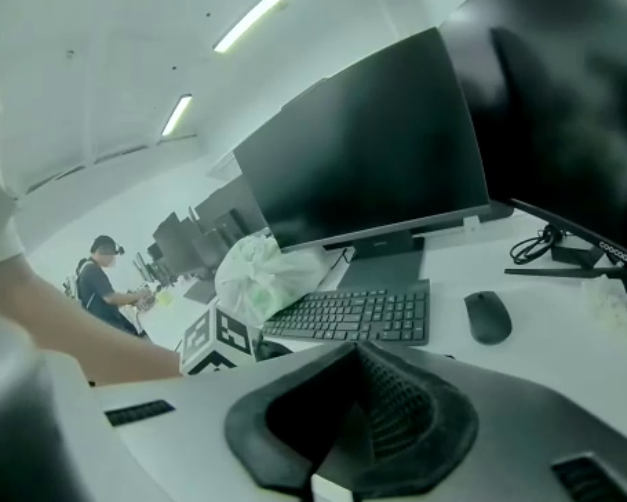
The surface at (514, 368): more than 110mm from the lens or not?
yes
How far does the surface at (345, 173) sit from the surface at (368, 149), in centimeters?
around 6.9cm
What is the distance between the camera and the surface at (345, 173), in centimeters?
around 39.3cm
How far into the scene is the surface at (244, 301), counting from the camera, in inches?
around 22.0in
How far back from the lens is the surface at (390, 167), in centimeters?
around 33.8cm
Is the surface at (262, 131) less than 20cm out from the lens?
no
